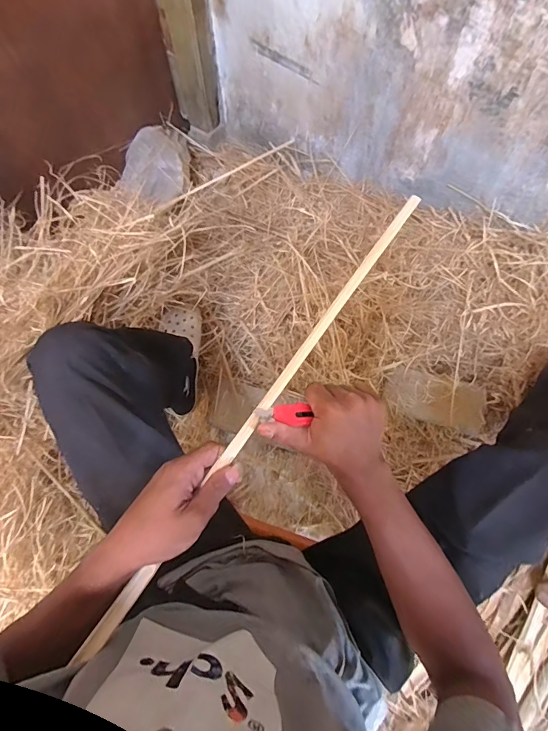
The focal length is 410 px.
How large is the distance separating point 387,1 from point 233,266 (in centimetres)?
55.9

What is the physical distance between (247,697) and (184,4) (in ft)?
3.809

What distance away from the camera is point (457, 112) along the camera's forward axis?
2.486ft

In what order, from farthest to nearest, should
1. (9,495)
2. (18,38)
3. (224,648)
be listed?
(18,38) > (9,495) > (224,648)

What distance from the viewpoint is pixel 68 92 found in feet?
2.852

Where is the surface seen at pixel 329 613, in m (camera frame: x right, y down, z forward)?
(0.065, 0.290, 0.483)

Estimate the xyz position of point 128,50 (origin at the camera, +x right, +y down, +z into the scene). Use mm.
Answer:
(-324, -703, 923)

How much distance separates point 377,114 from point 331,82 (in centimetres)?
12.0

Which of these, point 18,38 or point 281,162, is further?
point 281,162

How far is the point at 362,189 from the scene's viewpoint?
1014mm

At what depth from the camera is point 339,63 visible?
830mm

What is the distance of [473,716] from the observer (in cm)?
32.4

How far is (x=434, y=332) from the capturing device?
0.906 m

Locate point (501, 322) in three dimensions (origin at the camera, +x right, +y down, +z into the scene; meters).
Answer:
(0.472, -0.089, 0.856)

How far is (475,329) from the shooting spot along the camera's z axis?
79.9 cm

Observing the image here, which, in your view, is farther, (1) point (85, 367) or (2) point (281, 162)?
(2) point (281, 162)

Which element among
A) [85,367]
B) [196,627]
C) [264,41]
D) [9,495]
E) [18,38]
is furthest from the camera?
[264,41]

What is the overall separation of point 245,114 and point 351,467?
3.394 feet

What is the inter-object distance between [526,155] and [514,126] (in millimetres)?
57

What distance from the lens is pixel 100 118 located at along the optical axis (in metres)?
0.963

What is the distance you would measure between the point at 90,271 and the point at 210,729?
65.2 cm

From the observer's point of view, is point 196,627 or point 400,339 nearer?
point 196,627

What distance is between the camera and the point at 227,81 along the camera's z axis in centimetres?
104.6
